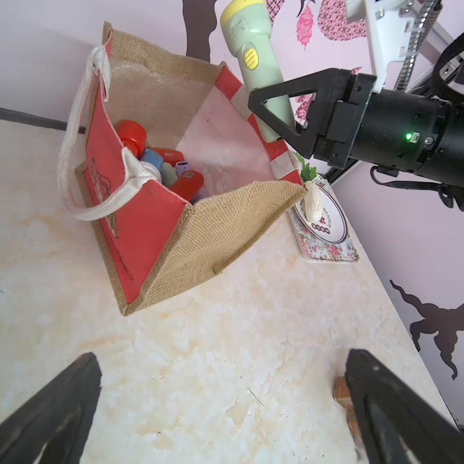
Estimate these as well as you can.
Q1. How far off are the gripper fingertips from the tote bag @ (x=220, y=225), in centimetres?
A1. 19.5 centimetres

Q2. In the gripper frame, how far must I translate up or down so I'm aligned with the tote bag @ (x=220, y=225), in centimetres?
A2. down by 4.3 centimetres

